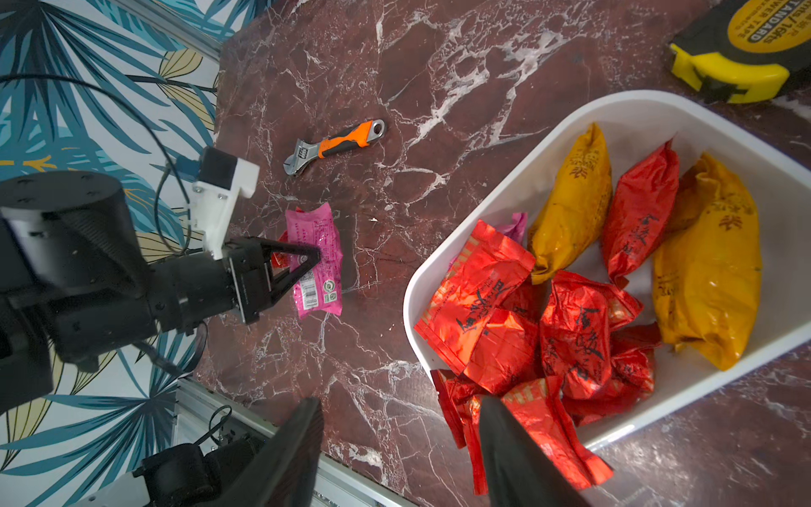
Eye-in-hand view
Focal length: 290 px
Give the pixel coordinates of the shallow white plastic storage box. (636, 98)
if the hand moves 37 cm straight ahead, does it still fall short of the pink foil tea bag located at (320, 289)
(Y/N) N
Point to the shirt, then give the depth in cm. Not in view
